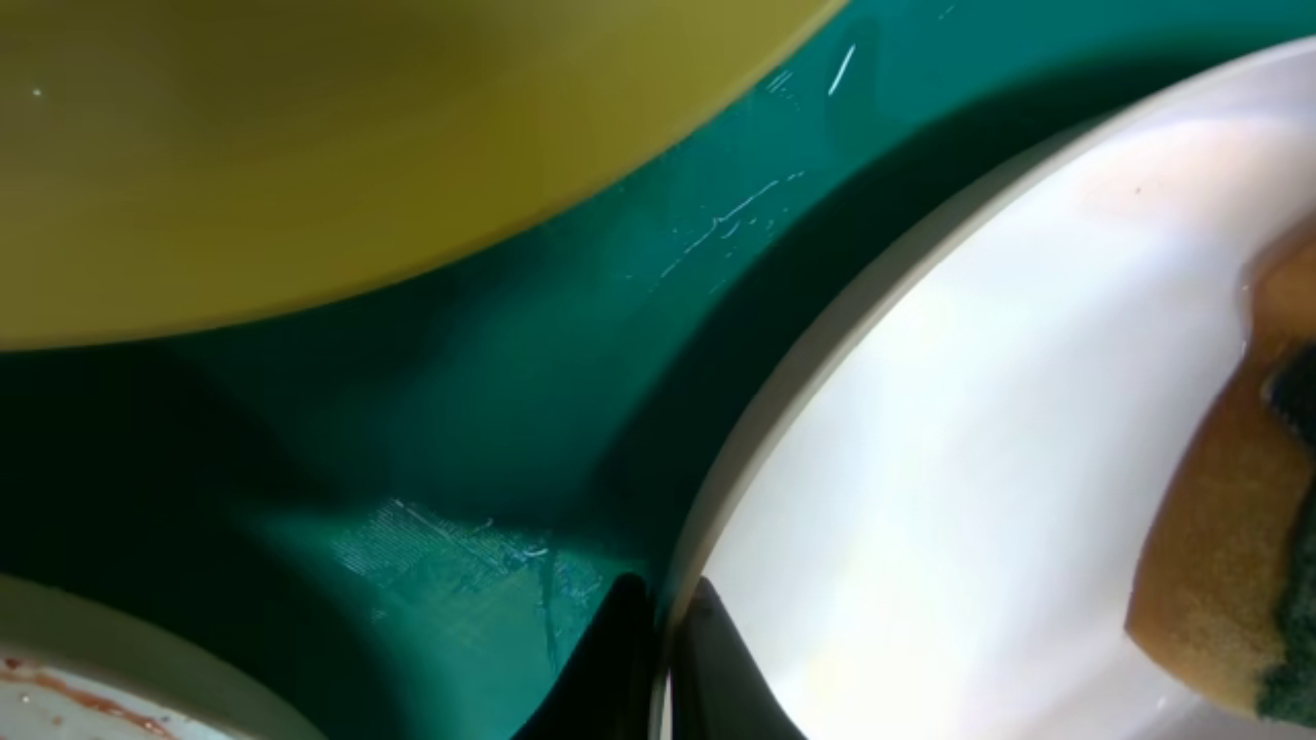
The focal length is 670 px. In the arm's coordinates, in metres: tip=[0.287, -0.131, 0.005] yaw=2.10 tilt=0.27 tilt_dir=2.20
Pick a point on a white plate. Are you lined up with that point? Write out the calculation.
White plate: at (930, 496)
Going straight down, the gripper lands at: (635, 555)
Offset right in the picture ≈ 0.050 m
Offset up in the picture ≈ 0.006 m
Picture right, in the arm's axes = (cos(yaw), sin(yaw)) = (cos(2.10), sin(2.10)) = (-0.505, 0.863)
Picture up, in the arm's axes = (-sin(yaw), cos(yaw)) = (-0.863, -0.505)
Move = offset right × picture right + offset up × picture up = 0.050 × (-0.505, 0.863) + 0.006 × (-0.863, -0.505) = (-0.030, 0.040) m
Goal = tip + move = (0.287, -0.131) + (-0.030, 0.040) = (0.257, -0.091) m
Distance to move = √((-0.030)² + 0.040²) = 0.050 m
Lined up (within 0.02 m)? 0.050 ≥ 0.02, so no
